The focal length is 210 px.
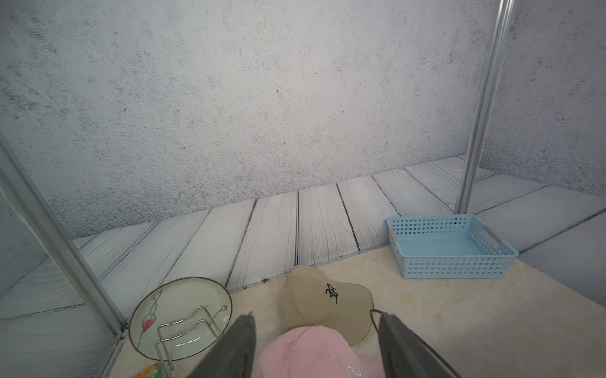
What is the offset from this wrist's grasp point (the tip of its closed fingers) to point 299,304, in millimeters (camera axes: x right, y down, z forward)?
(-23, 158, 359)

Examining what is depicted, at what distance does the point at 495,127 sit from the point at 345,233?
0.59 metres

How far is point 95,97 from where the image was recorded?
458 mm

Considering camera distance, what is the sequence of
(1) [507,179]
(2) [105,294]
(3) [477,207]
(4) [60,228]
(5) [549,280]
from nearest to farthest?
(4) [60,228] → (2) [105,294] → (5) [549,280] → (1) [507,179] → (3) [477,207]

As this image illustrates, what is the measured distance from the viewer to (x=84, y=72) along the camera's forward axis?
1.441ft

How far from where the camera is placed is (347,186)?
67.2 centimetres

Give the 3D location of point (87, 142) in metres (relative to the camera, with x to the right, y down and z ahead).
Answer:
(-0.510, -0.126, 0.486)

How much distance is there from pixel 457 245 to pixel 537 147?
33.7 centimetres

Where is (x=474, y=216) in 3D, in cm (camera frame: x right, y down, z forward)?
(52.2, 4.6, 67.4)

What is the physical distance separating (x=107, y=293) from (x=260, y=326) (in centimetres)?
37.0

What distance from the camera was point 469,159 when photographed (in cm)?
73.8

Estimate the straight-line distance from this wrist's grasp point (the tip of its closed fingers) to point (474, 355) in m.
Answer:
0.52

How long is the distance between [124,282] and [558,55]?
120.0cm

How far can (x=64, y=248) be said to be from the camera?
43.9 cm

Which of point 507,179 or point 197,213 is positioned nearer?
point 197,213

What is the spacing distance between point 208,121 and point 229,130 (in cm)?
5.1

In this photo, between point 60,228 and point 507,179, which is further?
point 507,179

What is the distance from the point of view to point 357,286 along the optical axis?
56.8cm

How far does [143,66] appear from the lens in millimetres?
459

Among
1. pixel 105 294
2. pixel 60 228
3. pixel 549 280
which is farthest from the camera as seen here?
pixel 549 280

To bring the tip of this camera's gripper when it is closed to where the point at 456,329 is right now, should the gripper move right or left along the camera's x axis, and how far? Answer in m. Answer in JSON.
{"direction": "right", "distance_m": 0.322}

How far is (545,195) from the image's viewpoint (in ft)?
1.96

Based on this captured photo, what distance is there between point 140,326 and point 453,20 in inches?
40.05

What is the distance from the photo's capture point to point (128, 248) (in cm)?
55.0

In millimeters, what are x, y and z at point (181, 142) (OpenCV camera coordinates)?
(-323, -136, 534)

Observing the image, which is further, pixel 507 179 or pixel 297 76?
pixel 507 179

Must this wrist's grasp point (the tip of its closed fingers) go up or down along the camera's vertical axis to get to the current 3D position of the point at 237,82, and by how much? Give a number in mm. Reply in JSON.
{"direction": "up", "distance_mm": 318}
